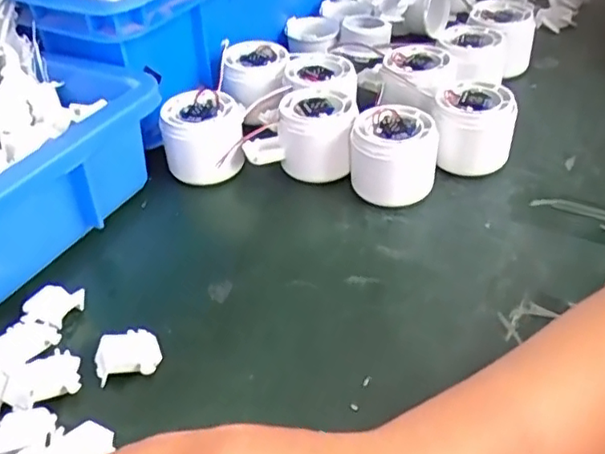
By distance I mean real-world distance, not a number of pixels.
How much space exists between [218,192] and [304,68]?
0.395ft

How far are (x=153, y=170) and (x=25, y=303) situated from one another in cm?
14.1

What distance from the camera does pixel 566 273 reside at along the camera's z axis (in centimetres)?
37.2

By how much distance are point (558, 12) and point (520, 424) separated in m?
0.55

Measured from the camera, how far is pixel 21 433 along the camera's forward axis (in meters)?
0.30

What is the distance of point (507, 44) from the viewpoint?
1.719ft

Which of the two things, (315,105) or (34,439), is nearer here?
(34,439)

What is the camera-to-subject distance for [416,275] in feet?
1.24

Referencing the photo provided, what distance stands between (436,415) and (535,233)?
193 millimetres

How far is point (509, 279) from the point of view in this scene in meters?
0.37

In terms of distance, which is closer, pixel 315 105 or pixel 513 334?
pixel 513 334

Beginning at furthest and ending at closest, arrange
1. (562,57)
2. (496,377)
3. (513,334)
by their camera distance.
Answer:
(562,57) > (513,334) > (496,377)

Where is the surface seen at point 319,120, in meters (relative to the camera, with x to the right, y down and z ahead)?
(0.012, -0.073, 0.432)

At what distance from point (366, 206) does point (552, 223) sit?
12.3 cm

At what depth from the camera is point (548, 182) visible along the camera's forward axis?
1.459 feet

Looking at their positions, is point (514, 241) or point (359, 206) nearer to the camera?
point (514, 241)

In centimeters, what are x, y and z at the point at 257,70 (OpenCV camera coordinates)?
(-3.6, -12.3, 49.5)

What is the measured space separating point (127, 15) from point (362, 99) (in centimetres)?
20.7

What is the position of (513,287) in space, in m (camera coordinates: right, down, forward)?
(0.123, 0.035, 0.367)

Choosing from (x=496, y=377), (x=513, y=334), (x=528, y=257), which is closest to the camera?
(x=496, y=377)

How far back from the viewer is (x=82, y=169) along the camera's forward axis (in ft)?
1.25

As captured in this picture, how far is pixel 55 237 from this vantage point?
1.278 ft

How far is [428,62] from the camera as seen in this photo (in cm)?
49.2
